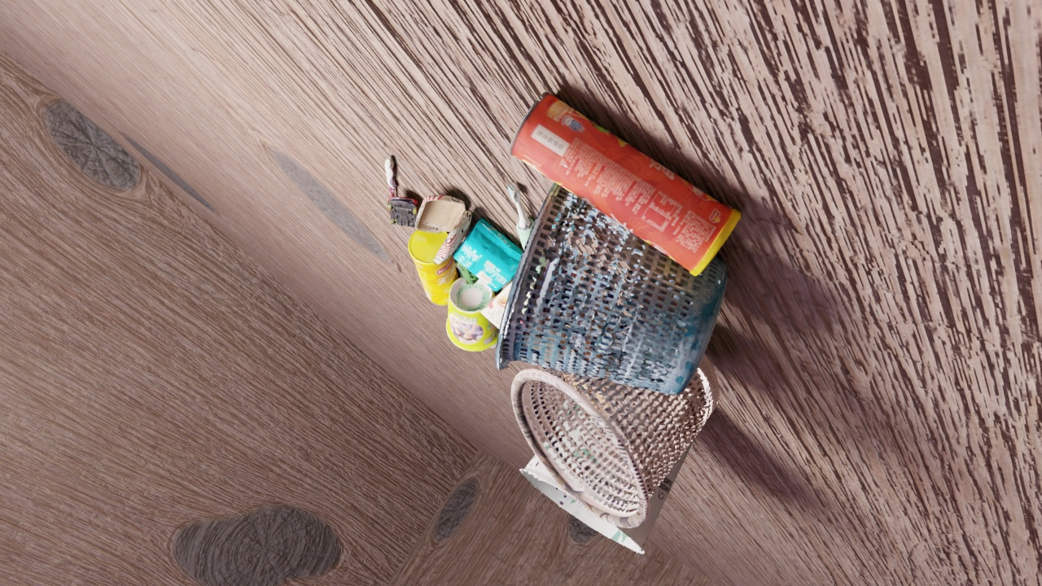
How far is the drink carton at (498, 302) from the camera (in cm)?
116.6
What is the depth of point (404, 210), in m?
1.196
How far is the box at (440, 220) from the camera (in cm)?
111.7
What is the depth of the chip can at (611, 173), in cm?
70.1
